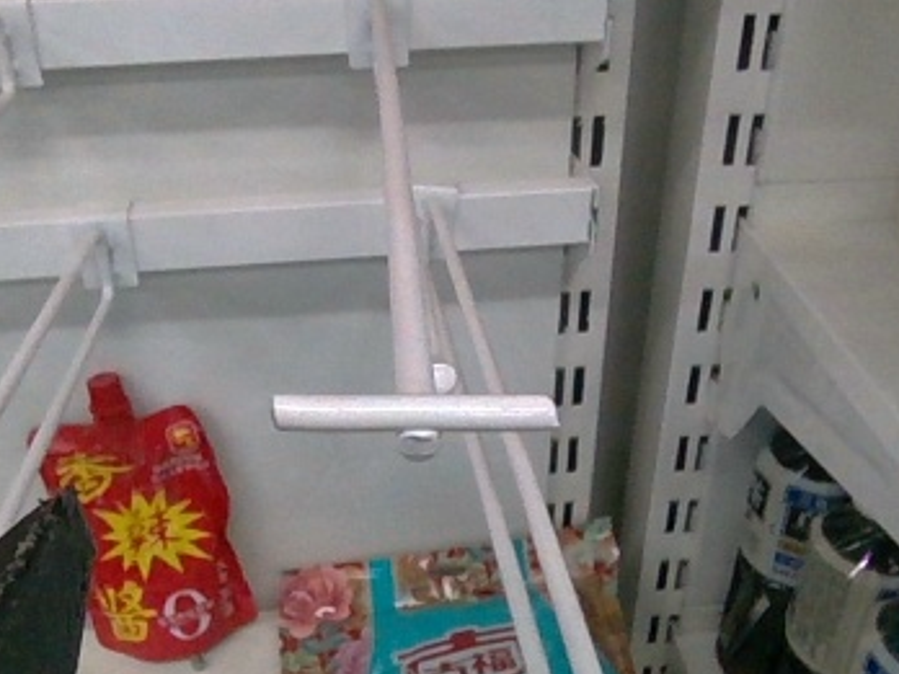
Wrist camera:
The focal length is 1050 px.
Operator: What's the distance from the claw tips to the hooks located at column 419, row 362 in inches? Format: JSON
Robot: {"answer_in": 2.5}
